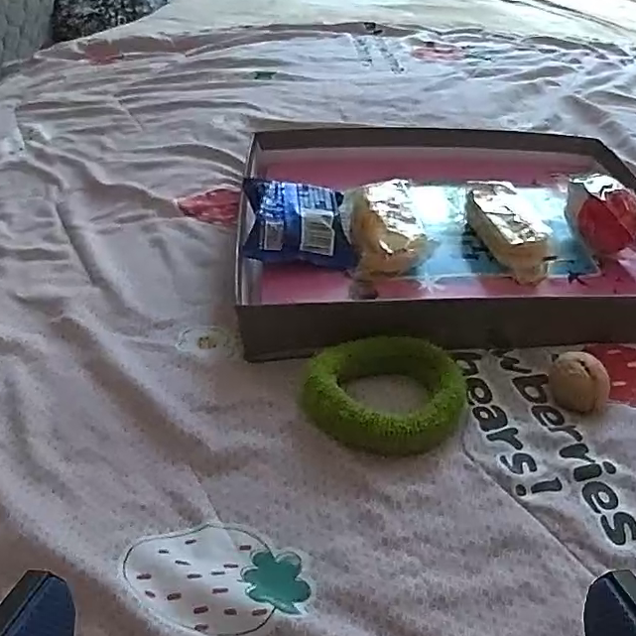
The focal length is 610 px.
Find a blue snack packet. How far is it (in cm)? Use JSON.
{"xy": [296, 221], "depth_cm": 36.8}
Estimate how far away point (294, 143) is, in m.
0.470
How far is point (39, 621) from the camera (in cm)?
9.4
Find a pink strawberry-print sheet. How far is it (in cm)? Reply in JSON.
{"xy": [107, 474], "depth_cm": 27.3}
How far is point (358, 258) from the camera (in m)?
0.373
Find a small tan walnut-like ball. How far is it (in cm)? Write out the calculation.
Pixel: (580, 380)
Endpoints: (576, 413), (581, 351)
Apparent span = sqrt((581 - 576)^2 + (413 - 351)^2) = 62 px
Real span: about 3.2 cm
Depth = focal length * real span / apparent span = 610 * 3.2 / 62 = 31.5 cm
